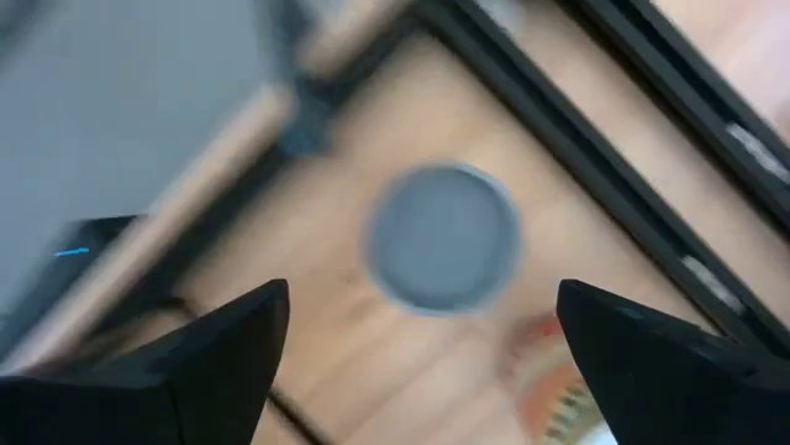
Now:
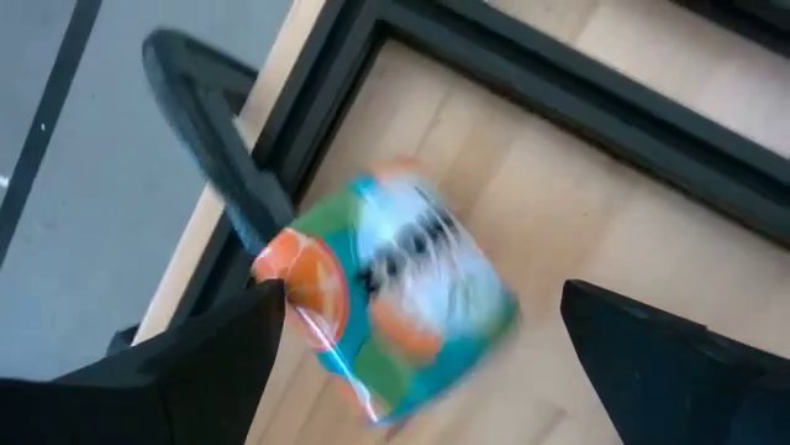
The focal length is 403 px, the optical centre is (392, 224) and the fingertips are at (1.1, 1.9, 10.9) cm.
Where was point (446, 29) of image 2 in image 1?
[462, 28]
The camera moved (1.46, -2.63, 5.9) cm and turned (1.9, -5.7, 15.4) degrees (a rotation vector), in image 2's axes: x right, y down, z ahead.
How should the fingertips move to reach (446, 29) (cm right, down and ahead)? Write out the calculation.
Same point in image 1: (462, 28)
Lens distortion: small
With the camera's turn undone = (462, 28) rotated by (-1.9, 5.7, -15.4) degrees = (449, 24)
Parallax in y = 24 - 29 = -5 px, too small to triangulate
Depth ≈ 14.6 cm
Right of the camera = (x - centre x) * depth / focal length = (446 - 392) * 14.6 / 403 = 2.0 cm
Down from the camera = (y - centre y) * depth / focal length = (29 - 224) * 14.6 / 403 = -7.1 cm
Offset = (right, down, depth) - fingertips = (2.0, -7.1, 14.6) - (1.1, 1.9, 10.9) = (0.9, -9.0, 3.7) cm
Would closing now pinch that exact spot? no
